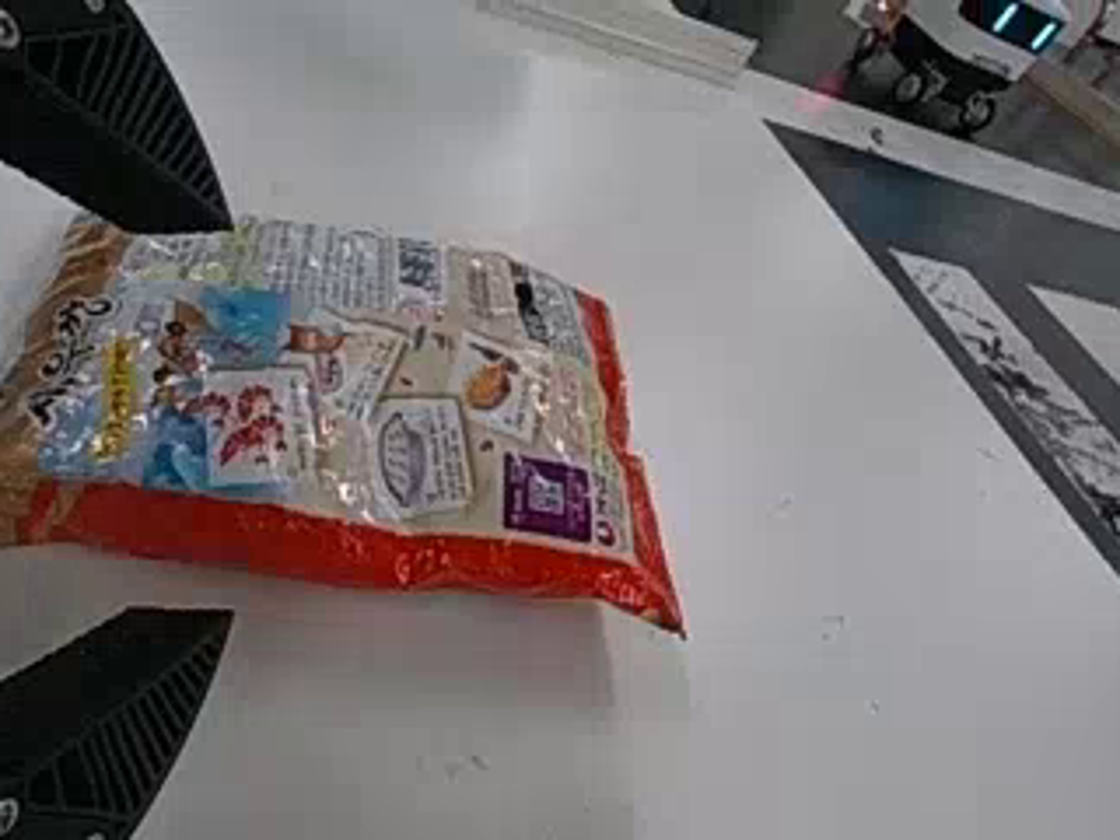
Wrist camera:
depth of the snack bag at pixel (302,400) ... 23 centimetres
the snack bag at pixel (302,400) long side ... 20 centimetres
